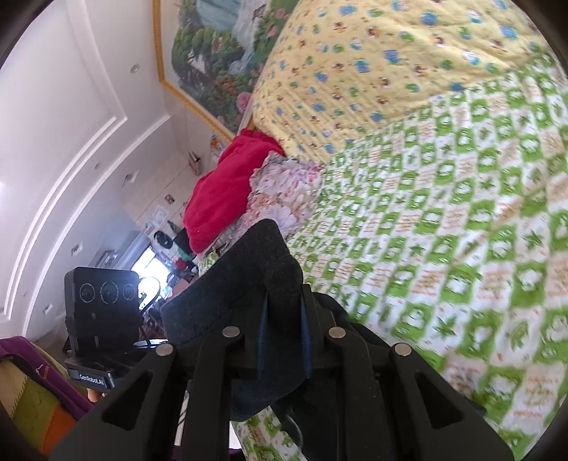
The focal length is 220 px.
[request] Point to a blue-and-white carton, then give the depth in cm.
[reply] This photo doesn't show any blue-and-white carton.
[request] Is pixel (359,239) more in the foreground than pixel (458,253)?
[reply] No.
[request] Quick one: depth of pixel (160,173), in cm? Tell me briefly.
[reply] 277.4 centimetres.
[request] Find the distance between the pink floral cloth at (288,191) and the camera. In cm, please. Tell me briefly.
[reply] About 68.9 centimetres from the camera.
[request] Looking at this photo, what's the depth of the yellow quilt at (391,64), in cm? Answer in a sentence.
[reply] The depth is 29.6 centimetres.
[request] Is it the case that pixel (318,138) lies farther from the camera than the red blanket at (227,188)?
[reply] No.
